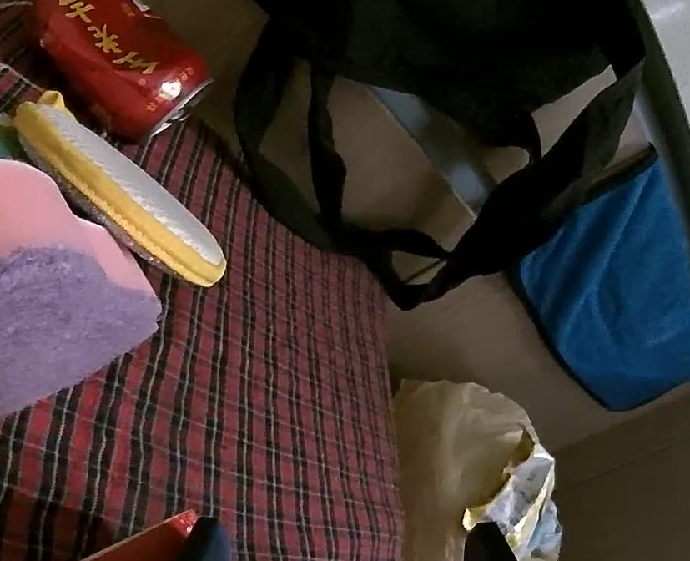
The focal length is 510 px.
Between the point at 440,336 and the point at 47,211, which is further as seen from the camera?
the point at 440,336

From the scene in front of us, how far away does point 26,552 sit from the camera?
11.3 cm

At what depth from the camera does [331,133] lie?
350mm

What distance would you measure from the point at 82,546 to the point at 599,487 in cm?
67.8

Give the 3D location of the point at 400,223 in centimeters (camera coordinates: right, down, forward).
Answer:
(4.4, -4.6, 40.5)

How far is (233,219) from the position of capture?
0.303 meters

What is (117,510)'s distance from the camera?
5.82 inches

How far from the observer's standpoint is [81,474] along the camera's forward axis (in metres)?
0.145

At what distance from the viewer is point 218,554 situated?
0.334ft

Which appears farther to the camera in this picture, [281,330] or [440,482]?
[440,482]

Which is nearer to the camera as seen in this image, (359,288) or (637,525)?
(359,288)

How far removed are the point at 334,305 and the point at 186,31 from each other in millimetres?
212

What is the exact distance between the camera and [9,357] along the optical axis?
0.326 ft

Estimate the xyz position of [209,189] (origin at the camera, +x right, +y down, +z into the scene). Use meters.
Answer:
(-0.080, -0.057, 0.299)

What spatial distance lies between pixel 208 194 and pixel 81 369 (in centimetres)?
16.9

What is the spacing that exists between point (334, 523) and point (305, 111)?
10.08 inches

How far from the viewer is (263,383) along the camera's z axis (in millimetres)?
248

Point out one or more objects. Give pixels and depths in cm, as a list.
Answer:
- red checked cloth (193, 416): 20.1 cm
- yellow-edged scrubber (135, 199): 15.3 cm
- pale plastic bag (452, 449): 37.1 cm
- crushed red can (118, 53): 21.9 cm
